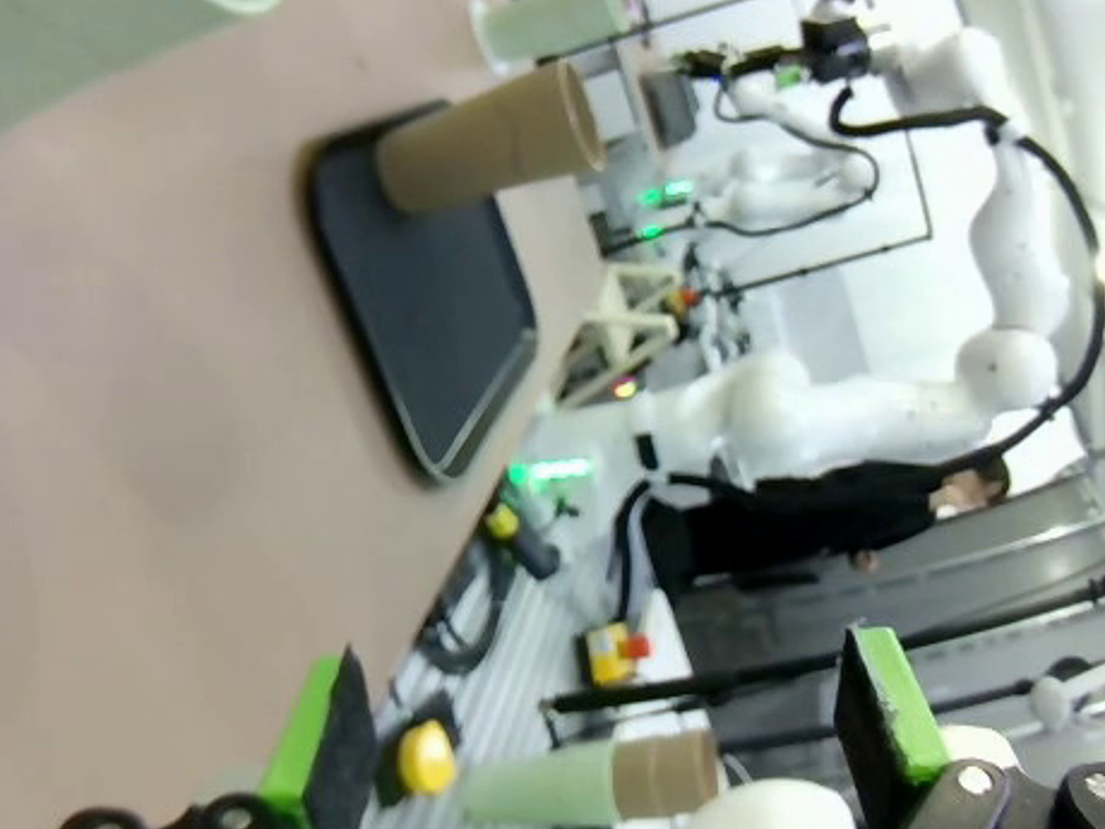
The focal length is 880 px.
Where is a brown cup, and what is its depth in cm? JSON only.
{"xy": [522, 133], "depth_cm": 59.5}
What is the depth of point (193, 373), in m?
0.411
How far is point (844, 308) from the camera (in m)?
2.702
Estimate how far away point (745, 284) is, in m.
3.042
